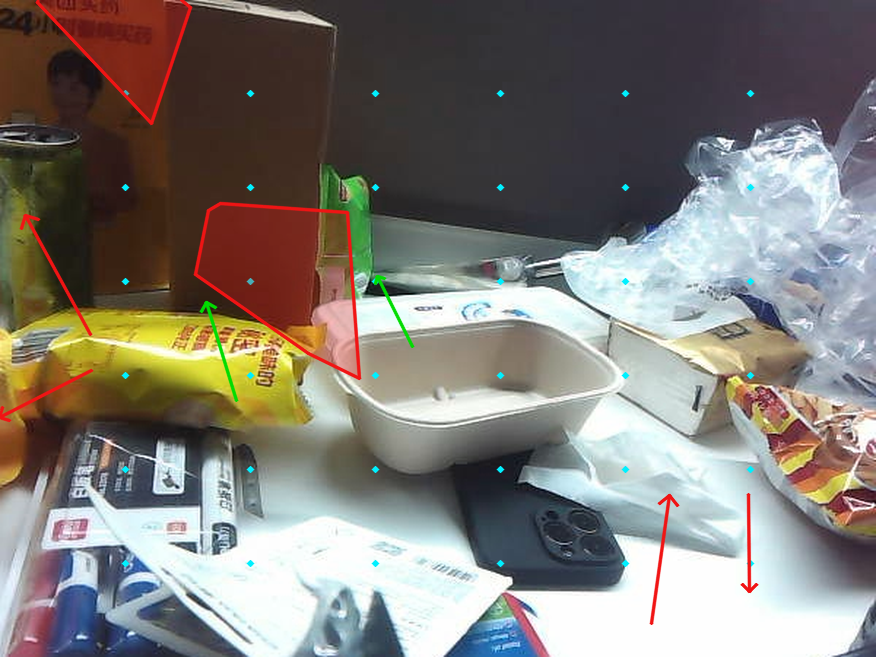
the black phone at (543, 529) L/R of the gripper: right
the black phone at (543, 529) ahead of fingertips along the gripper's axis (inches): 8.0
